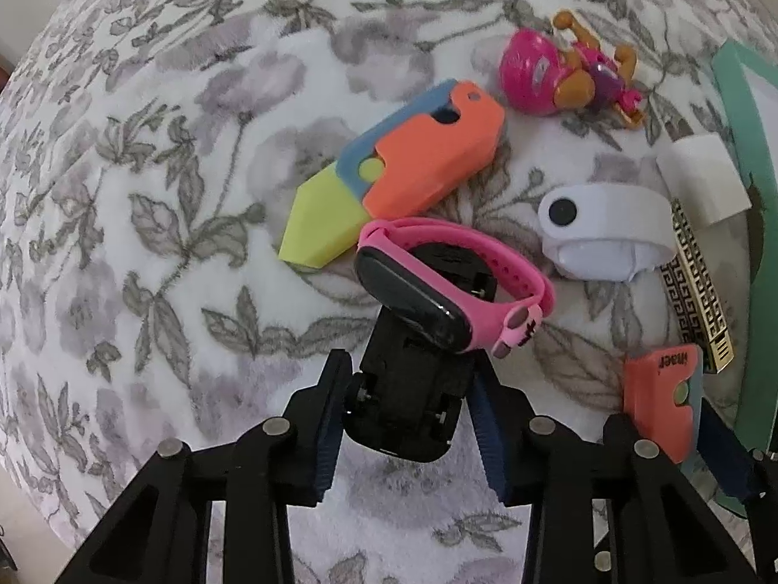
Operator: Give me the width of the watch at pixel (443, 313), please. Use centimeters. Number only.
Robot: 6.5
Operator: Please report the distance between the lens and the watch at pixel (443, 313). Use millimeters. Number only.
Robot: 99
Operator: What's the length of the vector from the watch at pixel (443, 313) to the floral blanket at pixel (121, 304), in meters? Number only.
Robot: 0.172
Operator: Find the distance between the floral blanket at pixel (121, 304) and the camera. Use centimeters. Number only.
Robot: 15.0
